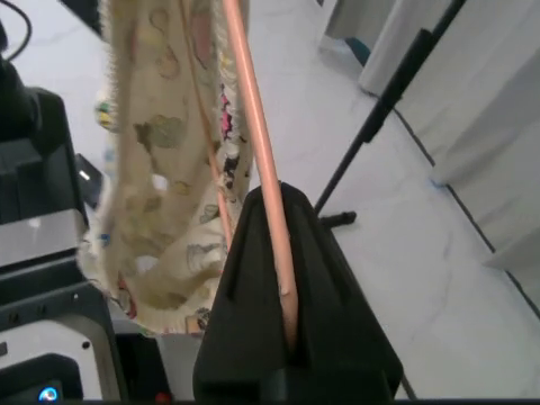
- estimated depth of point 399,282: 123cm
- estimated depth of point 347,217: 130cm
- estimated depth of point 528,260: 125cm
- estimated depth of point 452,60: 135cm
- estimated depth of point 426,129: 157cm
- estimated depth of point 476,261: 134cm
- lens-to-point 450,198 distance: 149cm
